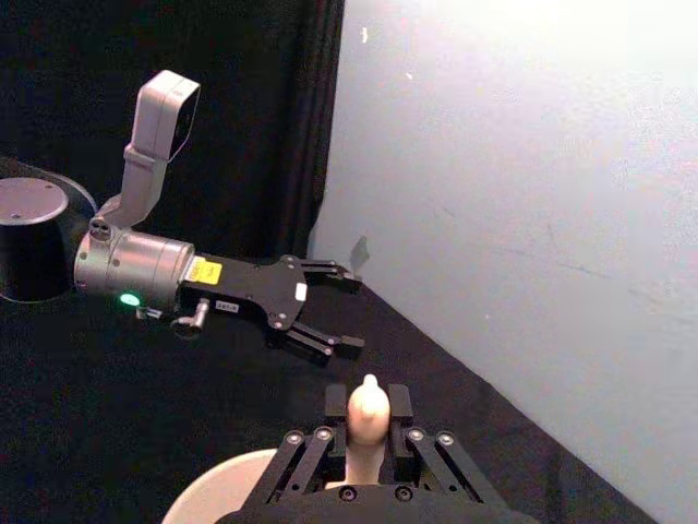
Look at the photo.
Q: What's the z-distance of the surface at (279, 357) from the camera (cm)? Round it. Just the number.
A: 51
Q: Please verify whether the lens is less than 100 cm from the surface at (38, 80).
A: yes
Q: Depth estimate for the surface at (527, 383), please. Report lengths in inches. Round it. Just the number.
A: 19
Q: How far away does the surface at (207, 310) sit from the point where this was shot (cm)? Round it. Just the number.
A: 33
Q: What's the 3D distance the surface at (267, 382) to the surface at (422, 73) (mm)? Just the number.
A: 508
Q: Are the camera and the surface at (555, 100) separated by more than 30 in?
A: no
